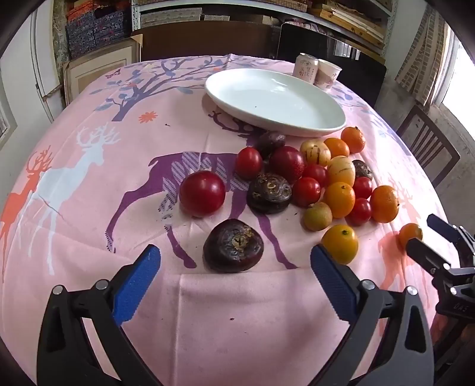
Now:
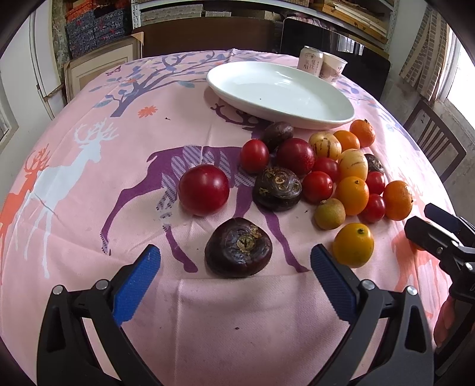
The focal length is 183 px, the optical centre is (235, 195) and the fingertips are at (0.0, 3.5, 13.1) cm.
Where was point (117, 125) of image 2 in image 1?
[118, 129]
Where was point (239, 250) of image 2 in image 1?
[234, 248]
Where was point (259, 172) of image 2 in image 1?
[252, 178]
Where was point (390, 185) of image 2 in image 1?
[377, 189]
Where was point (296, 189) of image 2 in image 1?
[286, 194]
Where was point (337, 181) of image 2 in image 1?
[325, 186]
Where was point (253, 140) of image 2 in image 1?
[247, 147]
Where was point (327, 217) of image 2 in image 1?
[314, 219]
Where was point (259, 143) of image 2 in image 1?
[253, 151]
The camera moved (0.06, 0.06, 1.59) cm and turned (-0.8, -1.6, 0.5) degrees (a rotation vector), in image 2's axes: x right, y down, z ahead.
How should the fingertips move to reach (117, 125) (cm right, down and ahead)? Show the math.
Match in image 1: (118, 129)
Lens distortion: too large to triangulate
Estimated depth ≈ 21.6 cm
Right of the camera ≈ -17.6 cm
Down from the camera ≈ -10.4 cm
Offset = (right, down, depth) − fingertips = (-17.6, -10.4, 21.6) − (0.0, 3.5, 13.1) = (-17.6, -13.9, 8.5) cm
Between the fingers? no
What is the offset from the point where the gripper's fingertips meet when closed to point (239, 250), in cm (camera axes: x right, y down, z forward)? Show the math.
Match in image 1: (234, 248)
Lens distortion: small
Corrected for the turn = (234, 248) rotated by (0.8, 1.6, -0.5) degrees = (240, 245)
Disparity in y = 245 − 250 = -5 px, too small to triangulate
Estimated depth ≈ 11.7 cm
Right of the camera = (x − centre x) × depth ÷ focal length = (239 − 235) × 11.7 ÷ 183 = 0.3 cm
Down from the camera = (y − centre y) × depth ÷ focal length = (250 − 195) × 11.7 ÷ 183 = 3.5 cm
Offset = (right, down, depth) − fingertips = (0.3, 3.5, 11.7) − (0.0, 3.5, 13.1) = (0.3, 0.0, -1.4) cm
Between the fingers? yes
